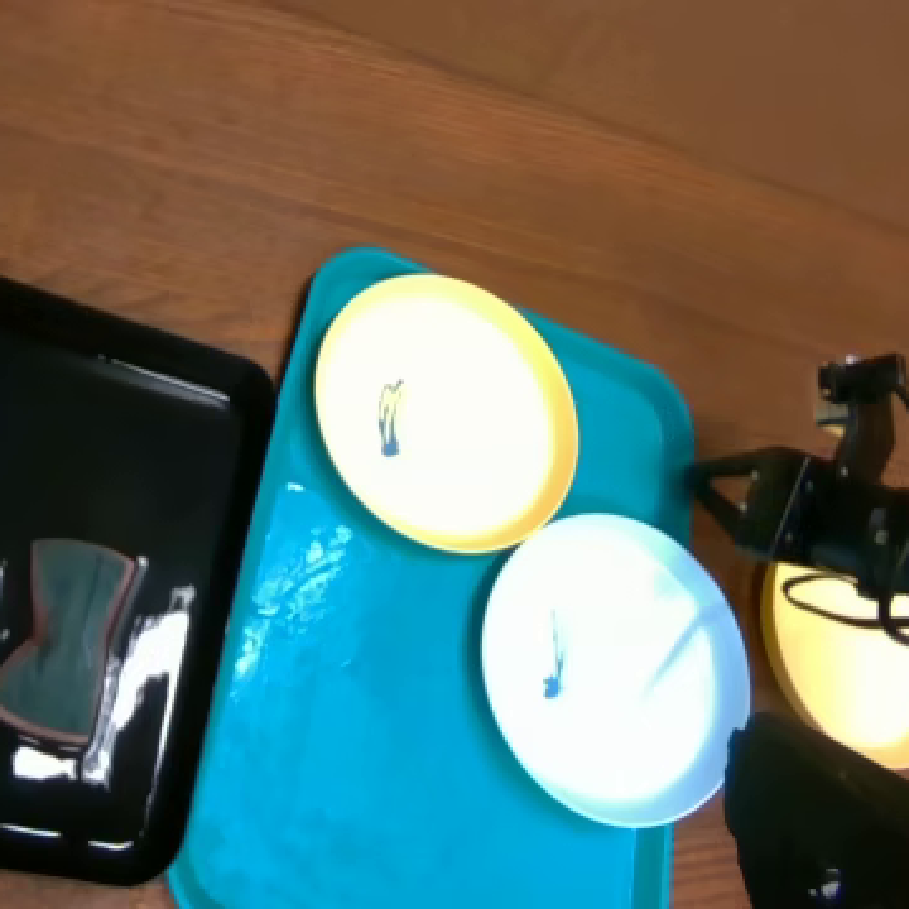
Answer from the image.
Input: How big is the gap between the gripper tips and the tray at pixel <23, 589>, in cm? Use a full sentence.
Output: From the fingertips, the distance to the tray at pixel <23, 589> comes to 35.9 cm.
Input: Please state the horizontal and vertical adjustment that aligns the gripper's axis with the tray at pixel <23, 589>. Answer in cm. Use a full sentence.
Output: In the gripper's frame, pointing the fingers straight at the tray at pixel <23, 589> calls for a shift of 15.7 cm to the left and 17.2 cm down.
